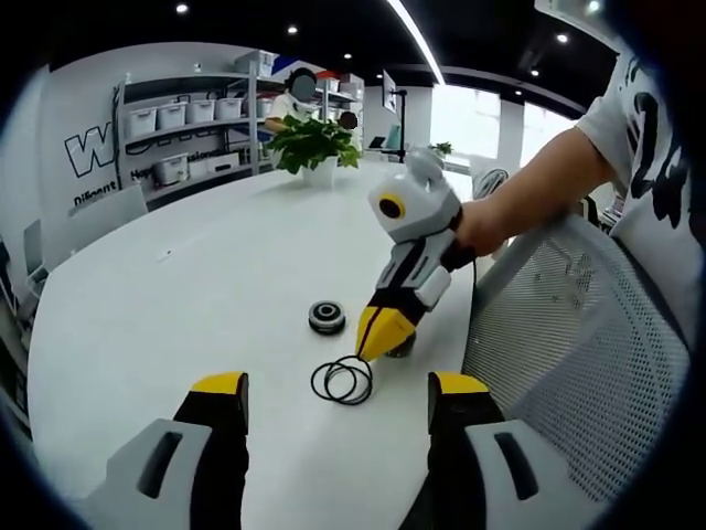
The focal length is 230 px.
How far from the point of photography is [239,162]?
2353 millimetres

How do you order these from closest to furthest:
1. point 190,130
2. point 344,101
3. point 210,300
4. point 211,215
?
1. point 210,300
2. point 211,215
3. point 190,130
4. point 344,101

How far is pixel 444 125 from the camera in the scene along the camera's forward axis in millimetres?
4230

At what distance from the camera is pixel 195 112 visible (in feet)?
4.630

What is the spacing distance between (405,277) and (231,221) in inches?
21.43

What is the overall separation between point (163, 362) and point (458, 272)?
0.466 metres

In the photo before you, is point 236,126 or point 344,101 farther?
point 344,101

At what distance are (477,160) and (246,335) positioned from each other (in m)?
5.591

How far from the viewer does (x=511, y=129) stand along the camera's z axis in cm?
358.0

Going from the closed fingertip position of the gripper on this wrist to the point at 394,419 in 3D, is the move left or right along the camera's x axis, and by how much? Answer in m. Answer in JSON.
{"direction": "right", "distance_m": 0.037}

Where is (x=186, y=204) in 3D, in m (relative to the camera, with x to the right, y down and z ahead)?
(-0.677, -0.267, 0.779)

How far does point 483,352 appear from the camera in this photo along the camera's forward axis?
24.8cm

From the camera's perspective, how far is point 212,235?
19.69 inches

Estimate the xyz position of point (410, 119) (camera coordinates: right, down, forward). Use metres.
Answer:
(1.423, -3.428, 4.457)

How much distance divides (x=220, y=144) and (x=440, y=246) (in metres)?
3.105

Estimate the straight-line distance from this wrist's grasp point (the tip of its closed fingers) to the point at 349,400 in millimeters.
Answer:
99

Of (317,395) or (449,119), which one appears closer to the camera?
(317,395)

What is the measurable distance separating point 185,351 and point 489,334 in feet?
1.277

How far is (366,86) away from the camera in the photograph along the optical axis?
14.471ft

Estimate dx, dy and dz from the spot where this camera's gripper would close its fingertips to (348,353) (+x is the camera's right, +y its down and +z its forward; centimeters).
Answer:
(-0.5, 3.3, 12.3)

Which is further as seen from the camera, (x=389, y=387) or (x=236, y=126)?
(x=236, y=126)

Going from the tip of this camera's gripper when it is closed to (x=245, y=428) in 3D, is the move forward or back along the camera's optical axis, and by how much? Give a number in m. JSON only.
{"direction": "back", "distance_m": 0.038}

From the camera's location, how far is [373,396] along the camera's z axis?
0.641 ft

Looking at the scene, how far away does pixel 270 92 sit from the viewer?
2.385 metres

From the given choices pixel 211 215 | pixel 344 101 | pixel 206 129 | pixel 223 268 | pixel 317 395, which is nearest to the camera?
pixel 317 395

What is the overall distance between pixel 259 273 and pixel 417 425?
316 millimetres

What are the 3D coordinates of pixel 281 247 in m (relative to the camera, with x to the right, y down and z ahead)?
(-0.131, -0.041, 0.441)
